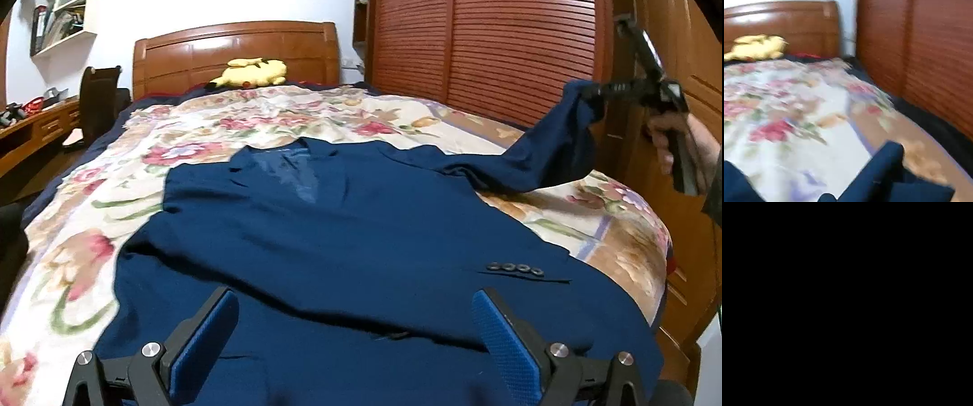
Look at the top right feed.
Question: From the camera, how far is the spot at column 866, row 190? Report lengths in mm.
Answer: Roughly 100 mm

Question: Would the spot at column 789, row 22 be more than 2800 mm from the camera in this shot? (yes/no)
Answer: No

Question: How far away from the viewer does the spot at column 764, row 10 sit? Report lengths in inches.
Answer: Roughly 63.9 in

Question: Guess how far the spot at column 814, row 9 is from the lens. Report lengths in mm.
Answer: Roughly 1733 mm

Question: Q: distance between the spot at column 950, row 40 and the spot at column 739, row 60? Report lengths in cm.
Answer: Roughly 137.7 cm

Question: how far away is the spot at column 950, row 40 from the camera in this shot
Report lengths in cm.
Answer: Roughly 59.2 cm

